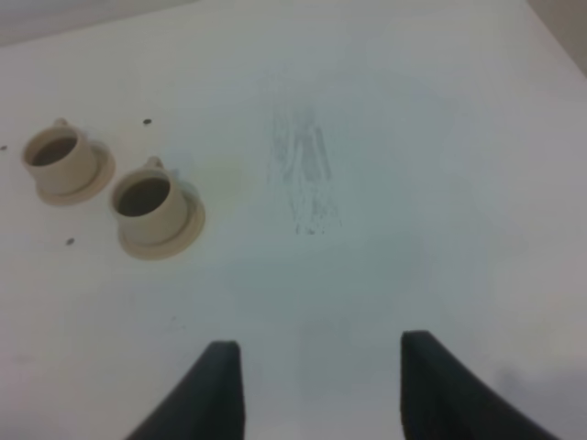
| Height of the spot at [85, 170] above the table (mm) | 26 |
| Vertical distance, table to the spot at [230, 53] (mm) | 0 |
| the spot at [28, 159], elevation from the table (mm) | 45 |
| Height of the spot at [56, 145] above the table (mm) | 40 |
